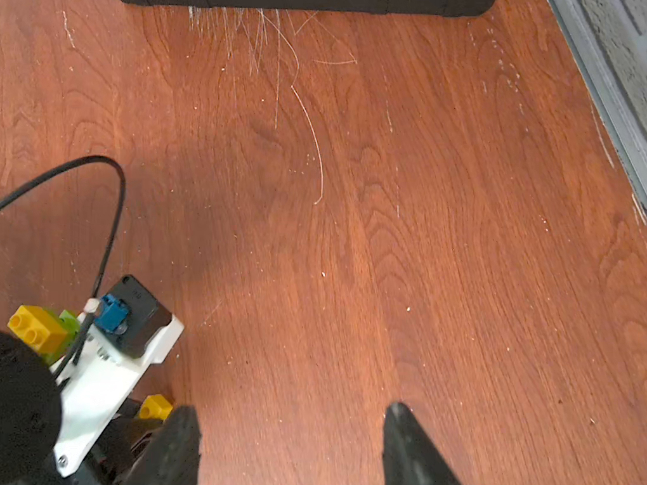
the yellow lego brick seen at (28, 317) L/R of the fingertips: left
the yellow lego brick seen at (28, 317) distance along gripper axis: 14 centimetres
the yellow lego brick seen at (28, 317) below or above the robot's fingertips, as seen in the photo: above
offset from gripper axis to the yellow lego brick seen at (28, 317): left: 17 centimetres and down: 10 centimetres
